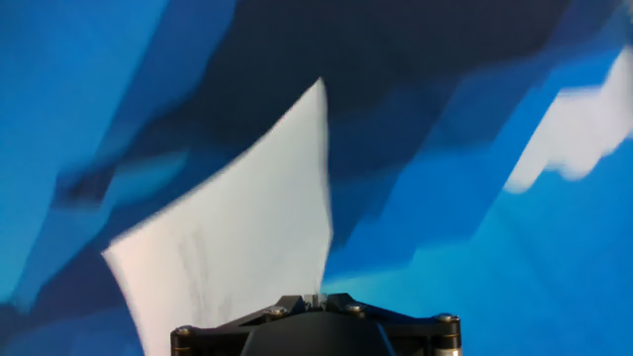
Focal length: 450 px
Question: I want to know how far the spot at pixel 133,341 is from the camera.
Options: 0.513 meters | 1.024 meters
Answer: 0.513 meters

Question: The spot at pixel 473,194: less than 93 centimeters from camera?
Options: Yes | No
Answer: Yes

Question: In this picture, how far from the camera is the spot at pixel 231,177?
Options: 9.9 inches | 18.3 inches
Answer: 18.3 inches

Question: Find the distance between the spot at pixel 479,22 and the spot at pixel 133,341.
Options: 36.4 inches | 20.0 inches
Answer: 20.0 inches

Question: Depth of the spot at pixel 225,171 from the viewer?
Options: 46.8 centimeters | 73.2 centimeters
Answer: 46.8 centimeters

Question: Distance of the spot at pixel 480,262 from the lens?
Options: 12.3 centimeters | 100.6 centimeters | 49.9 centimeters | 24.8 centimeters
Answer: 49.9 centimeters

